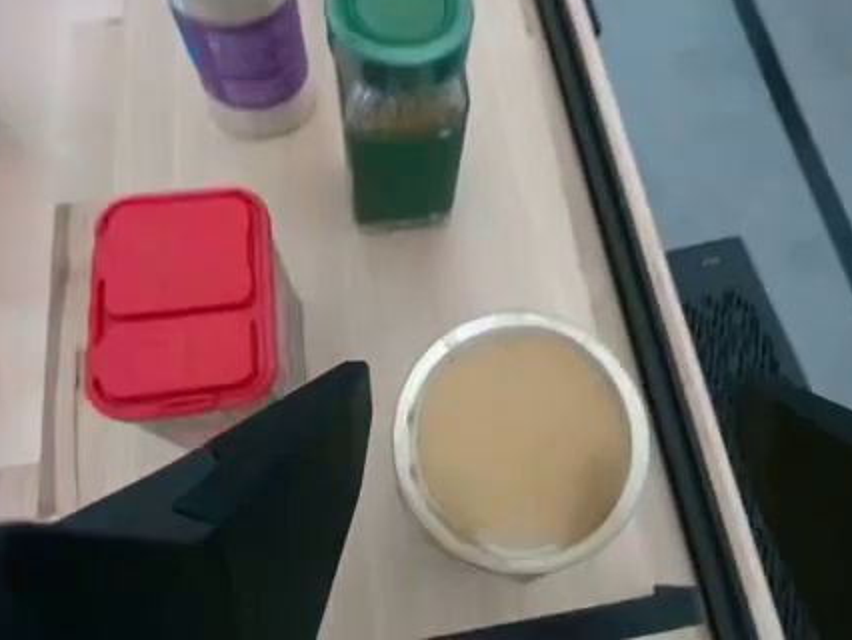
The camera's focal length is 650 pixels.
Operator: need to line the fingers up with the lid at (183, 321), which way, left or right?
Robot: left
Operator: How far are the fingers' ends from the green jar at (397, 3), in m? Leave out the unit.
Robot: 0.139
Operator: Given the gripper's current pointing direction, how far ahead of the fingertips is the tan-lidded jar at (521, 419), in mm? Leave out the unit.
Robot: 30
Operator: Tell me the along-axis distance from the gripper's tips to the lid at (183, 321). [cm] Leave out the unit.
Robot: 6.3
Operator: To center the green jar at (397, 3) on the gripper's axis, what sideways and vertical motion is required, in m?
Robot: 0.040 to the left, 0.067 up
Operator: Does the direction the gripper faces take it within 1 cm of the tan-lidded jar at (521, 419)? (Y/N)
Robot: N
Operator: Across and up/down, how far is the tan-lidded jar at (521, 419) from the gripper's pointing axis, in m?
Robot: 0.004 to the left, 0.023 down
